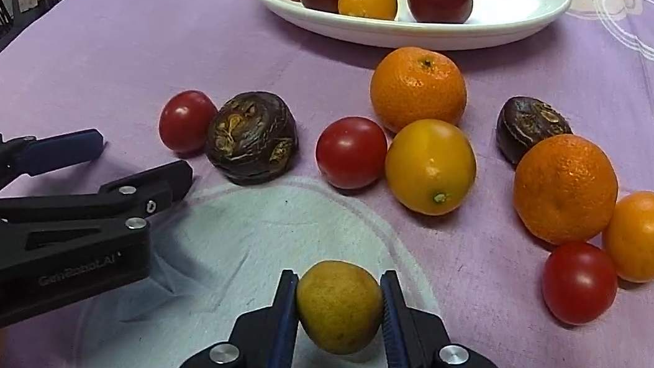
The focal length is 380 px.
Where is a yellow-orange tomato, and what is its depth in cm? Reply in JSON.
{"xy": [430, 166], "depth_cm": 13.4}
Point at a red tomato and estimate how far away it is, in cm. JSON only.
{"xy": [187, 121], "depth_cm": 17.5}
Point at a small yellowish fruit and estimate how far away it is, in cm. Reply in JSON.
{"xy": [340, 306], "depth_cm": 10.1}
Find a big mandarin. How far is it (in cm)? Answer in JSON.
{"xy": [417, 89], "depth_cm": 15.7}
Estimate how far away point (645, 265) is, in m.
0.110
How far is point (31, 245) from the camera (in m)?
0.088
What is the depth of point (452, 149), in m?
0.137
